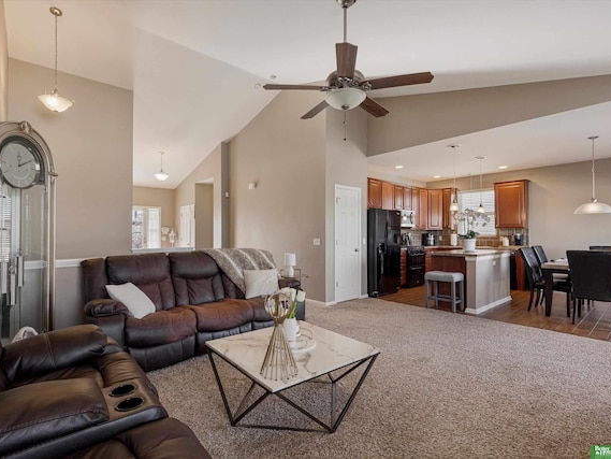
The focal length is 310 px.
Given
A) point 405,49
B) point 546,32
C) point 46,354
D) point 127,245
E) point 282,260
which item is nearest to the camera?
point 46,354

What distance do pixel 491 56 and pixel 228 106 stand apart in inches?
171

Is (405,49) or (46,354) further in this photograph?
(405,49)

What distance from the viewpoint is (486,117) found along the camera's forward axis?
13.9 feet

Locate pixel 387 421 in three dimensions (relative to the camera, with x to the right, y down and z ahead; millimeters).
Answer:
(526, 1246, 2037)

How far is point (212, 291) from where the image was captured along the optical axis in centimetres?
369

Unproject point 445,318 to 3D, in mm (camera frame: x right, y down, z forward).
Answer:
(1972, 1264, 4474)

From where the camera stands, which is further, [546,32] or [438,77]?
[438,77]

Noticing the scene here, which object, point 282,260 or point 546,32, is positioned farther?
point 282,260

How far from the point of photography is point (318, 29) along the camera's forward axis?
9.97 ft

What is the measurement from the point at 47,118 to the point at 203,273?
322 centimetres

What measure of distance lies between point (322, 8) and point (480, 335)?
383 centimetres

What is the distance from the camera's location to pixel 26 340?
70.8 inches

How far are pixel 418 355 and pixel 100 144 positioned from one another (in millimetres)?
5224

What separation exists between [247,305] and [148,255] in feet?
4.06

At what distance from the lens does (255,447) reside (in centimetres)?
178

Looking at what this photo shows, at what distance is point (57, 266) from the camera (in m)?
3.15

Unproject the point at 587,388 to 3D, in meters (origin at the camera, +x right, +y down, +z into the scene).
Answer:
(2.22, 1.25, 2.51)

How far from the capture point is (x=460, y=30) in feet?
9.13

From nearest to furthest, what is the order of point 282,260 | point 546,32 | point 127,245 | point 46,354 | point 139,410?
point 139,410 < point 46,354 < point 546,32 < point 127,245 < point 282,260

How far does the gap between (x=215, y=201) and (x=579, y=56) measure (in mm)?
6570

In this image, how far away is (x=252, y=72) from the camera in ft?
14.7

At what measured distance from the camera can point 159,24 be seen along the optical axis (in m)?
3.23
